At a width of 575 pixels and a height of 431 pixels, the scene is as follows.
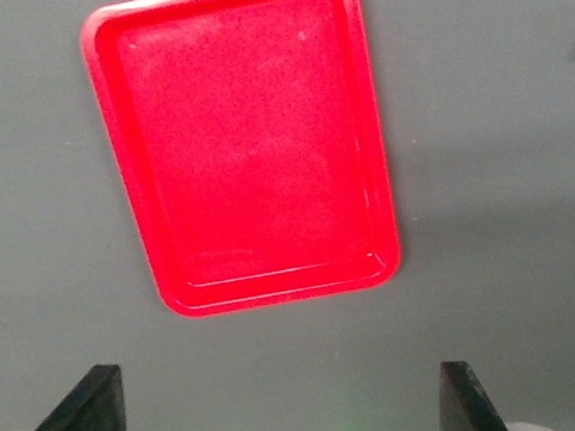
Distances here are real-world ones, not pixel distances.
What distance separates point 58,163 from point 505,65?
0.476 m

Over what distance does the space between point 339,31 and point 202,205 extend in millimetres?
233

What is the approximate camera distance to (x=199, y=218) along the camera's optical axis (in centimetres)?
60.1

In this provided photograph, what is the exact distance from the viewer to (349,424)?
0.688m

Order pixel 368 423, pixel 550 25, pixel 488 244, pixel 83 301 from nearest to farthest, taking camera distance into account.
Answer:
pixel 550 25 → pixel 488 244 → pixel 83 301 → pixel 368 423

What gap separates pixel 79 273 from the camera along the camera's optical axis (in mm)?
631

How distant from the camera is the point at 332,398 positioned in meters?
0.676

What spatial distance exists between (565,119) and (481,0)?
0.153 metres

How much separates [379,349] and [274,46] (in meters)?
0.367

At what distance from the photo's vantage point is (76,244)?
2.028 feet

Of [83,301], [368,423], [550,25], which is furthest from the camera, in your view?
[368,423]

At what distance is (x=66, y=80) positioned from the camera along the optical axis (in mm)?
555

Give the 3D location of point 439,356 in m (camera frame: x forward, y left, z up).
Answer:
(0.648, -0.183, -0.169)

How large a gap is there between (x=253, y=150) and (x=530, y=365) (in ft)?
1.383

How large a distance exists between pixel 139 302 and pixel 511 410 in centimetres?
47.4

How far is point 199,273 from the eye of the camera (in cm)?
62.4

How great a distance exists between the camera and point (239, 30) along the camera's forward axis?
528mm

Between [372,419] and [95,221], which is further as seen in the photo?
[372,419]

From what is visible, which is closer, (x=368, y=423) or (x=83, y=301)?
(x=83, y=301)

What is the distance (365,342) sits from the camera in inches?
25.43

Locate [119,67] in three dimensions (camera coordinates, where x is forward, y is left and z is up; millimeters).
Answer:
(542, 167, 147)

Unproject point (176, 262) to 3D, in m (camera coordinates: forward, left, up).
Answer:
(0.616, 0.123, -0.052)
